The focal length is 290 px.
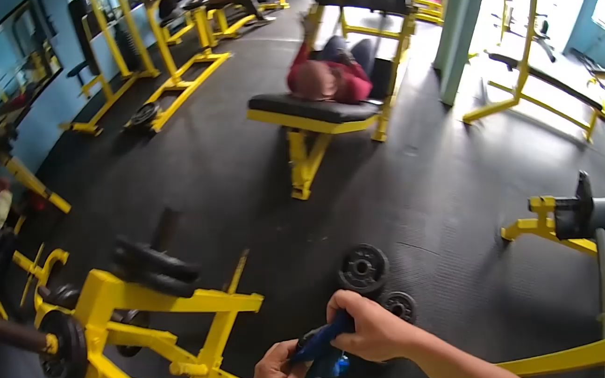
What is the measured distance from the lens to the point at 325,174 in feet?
5.71

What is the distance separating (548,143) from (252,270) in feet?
7.83

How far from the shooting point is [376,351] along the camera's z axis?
0.28m

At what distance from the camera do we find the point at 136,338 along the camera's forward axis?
88.5 centimetres

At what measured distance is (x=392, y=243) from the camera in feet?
4.69

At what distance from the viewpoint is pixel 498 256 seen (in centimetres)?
134.6

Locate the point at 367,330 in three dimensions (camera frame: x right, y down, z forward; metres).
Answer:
(0.073, 0.162, 0.297)

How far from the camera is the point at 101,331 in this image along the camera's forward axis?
42.4cm

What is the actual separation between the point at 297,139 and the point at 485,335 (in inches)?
56.64

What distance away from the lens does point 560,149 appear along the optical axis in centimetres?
164.0

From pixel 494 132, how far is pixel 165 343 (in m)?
2.41

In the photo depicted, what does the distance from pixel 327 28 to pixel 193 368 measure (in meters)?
2.21

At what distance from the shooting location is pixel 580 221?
89.7cm

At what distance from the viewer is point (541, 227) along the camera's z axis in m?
1.15

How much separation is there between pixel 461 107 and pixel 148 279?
2.34 m

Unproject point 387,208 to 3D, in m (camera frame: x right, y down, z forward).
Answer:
(0.484, 0.105, 1.594)

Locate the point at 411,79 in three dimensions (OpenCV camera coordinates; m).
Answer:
(0.926, -0.989, 2.287)
